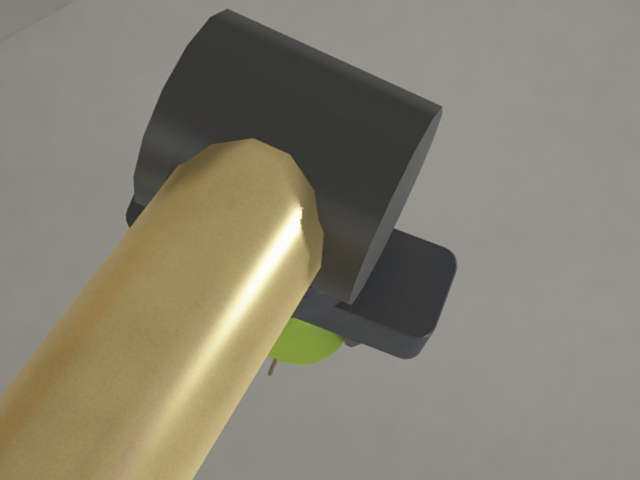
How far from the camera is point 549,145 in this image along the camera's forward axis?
2025 mm

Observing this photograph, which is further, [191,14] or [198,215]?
[191,14]

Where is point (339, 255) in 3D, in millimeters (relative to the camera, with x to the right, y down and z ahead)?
(6, 5, 386)

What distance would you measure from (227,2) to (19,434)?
1.839 metres

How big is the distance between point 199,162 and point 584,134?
1725 millimetres

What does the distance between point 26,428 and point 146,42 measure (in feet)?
5.943

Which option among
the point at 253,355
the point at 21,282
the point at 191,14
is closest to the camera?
the point at 253,355

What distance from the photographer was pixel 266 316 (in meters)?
0.358

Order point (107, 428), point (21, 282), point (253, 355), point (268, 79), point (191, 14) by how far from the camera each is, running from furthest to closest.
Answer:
1. point (191, 14)
2. point (21, 282)
3. point (268, 79)
4. point (253, 355)
5. point (107, 428)

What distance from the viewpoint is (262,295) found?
35.7 cm

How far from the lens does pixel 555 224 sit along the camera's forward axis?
6.521ft

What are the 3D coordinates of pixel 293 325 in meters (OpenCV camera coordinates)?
(-0.015, 0.047, 0.680)

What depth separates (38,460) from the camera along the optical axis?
302 mm

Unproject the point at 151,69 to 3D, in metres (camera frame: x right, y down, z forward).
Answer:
(-0.281, -0.284, 2.054)

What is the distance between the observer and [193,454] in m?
0.332

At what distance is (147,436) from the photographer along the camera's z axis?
1.040 ft

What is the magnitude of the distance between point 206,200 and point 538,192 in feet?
5.530

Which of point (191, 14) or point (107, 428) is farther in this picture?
point (191, 14)

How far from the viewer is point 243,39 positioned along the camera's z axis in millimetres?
395

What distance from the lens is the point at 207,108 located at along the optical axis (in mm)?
383

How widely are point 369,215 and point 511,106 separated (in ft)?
5.595

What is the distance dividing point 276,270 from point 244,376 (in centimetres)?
3.3
